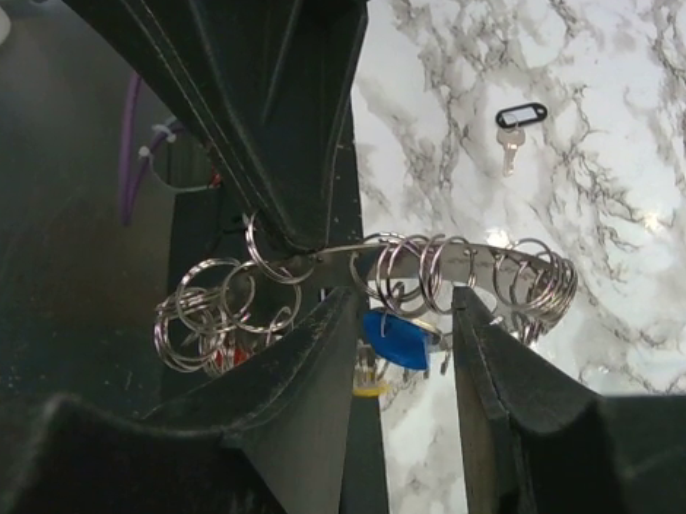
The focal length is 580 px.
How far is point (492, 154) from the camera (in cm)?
51.1
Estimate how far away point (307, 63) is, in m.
0.173
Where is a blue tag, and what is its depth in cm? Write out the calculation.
Position in the image: (403, 343)
Opposite edges: (389, 360), (403, 320)
Size in the image = sqrt((403 - 389)^2 + (360 - 320)^2) = 42 px
Physical size ≈ 1.4 cm
Distance from the camera = focal length * physical size / size in the image = 580 * 1.4 / 42 = 19.3 cm
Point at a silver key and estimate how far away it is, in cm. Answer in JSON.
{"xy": [511, 139], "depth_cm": 51.6}
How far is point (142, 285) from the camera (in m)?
0.470
